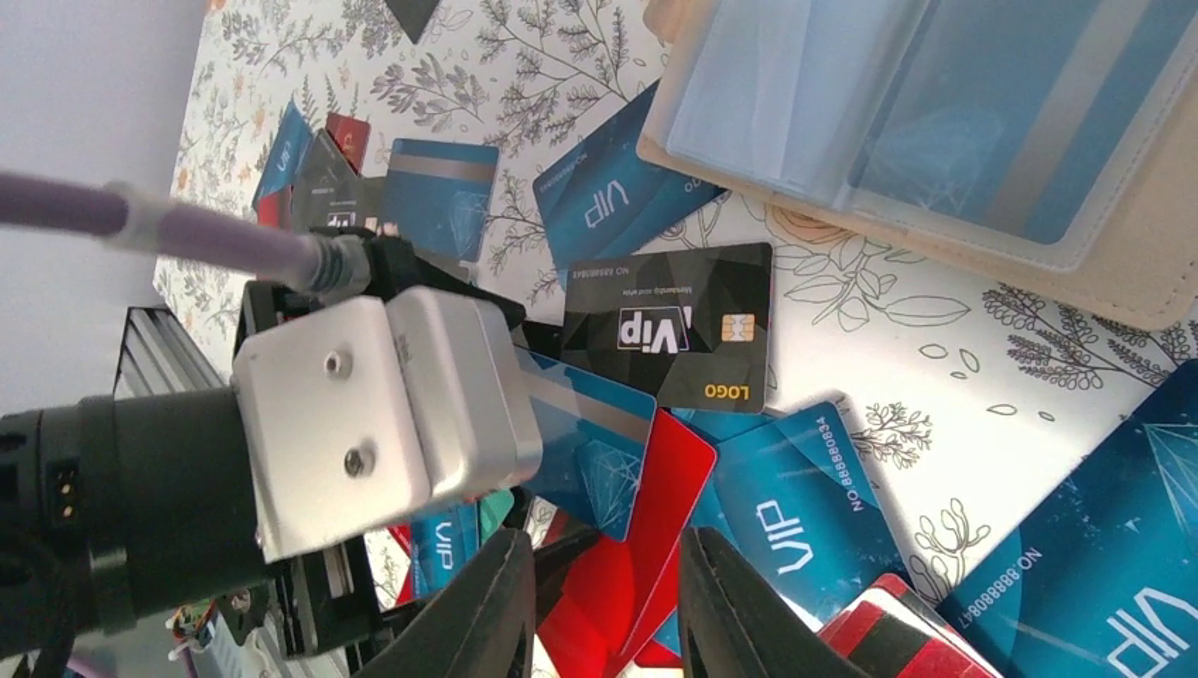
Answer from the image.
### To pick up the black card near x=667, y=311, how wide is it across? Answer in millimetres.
That'd be about 54 mm.

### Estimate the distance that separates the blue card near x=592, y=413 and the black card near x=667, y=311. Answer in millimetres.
My estimate is 48 mm.

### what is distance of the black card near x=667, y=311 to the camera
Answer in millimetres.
The camera is 211 mm from the black card near x=667, y=311.

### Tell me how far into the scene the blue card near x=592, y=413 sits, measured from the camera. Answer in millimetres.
Roughly 226 mm.

